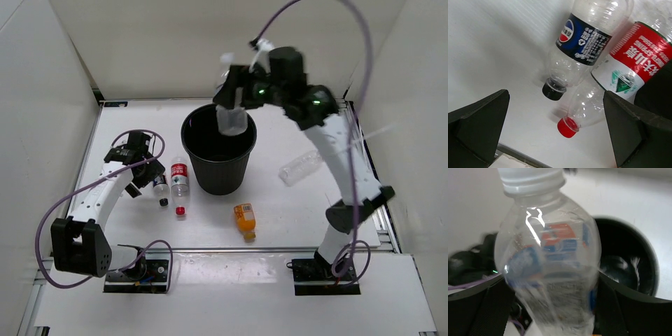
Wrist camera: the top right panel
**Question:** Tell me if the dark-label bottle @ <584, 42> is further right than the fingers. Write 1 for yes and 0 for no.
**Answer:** 1

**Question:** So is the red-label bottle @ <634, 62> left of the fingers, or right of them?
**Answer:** I'm going with right.

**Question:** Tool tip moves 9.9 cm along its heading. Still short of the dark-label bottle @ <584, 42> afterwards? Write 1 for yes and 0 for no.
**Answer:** 0

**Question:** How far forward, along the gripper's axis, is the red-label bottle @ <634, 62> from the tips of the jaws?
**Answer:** Something like 5.6 cm.

